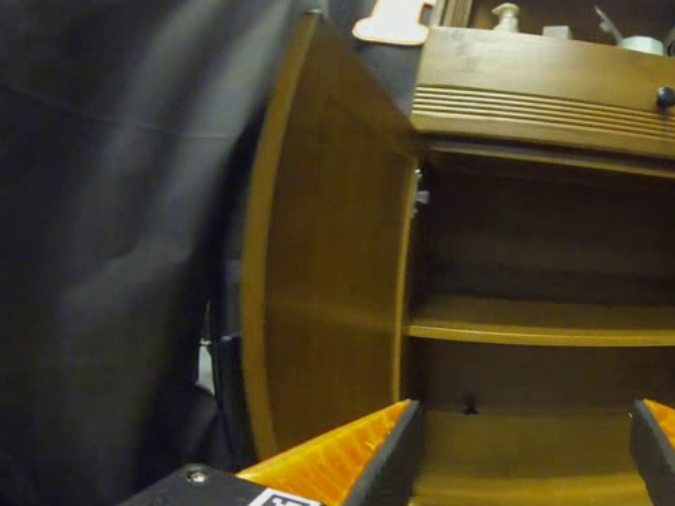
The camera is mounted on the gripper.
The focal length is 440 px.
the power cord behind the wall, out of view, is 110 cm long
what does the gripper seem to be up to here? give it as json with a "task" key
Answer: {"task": "opening or closing a cabinet door"}
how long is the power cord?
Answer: 110 cm
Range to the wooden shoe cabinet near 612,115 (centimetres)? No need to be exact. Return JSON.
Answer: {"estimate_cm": 36}
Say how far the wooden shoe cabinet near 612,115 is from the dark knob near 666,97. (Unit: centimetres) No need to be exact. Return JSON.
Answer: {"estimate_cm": 7}
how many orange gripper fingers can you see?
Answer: two of them
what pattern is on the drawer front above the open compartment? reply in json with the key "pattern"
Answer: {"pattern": "horizontal grooves"}
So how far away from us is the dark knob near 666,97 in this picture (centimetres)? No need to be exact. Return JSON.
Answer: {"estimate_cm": 32}
